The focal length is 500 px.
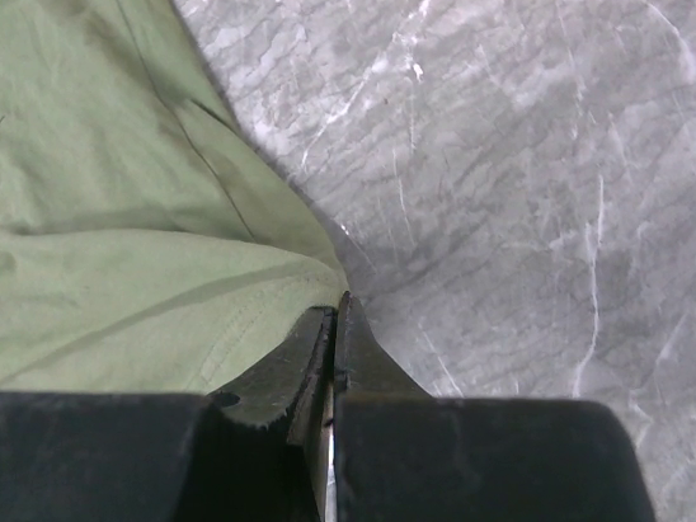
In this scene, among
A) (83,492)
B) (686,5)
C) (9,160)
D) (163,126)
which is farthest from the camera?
(9,160)

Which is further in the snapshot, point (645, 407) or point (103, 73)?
point (103, 73)

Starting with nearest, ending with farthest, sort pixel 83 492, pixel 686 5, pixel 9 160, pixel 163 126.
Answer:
pixel 83 492, pixel 686 5, pixel 163 126, pixel 9 160

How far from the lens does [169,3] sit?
0.28m

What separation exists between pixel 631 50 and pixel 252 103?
186 millimetres

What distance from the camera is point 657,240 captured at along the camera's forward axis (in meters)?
0.22

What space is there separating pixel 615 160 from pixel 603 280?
0.06m

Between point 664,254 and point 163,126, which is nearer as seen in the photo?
point 664,254

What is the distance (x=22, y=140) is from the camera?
0.30m

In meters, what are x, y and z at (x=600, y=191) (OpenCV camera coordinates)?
(0.115, -0.032, 0.225)

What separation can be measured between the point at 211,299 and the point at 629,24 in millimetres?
241

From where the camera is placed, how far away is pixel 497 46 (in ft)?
0.77

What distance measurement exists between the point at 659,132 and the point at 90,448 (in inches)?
9.91

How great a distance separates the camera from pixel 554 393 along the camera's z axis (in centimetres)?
23.3

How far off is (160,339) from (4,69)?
19.6cm

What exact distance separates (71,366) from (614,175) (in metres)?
0.31

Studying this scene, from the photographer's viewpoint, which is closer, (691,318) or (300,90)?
(691,318)

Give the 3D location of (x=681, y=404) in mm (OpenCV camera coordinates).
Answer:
(149, 64, 220)

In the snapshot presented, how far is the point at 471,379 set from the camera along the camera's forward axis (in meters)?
0.24

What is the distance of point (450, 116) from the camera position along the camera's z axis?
24.1 centimetres

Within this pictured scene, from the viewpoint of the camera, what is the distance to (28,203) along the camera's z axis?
29.7 cm

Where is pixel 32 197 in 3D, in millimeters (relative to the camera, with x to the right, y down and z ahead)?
(-188, -38, 297)

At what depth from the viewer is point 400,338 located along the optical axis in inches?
9.88
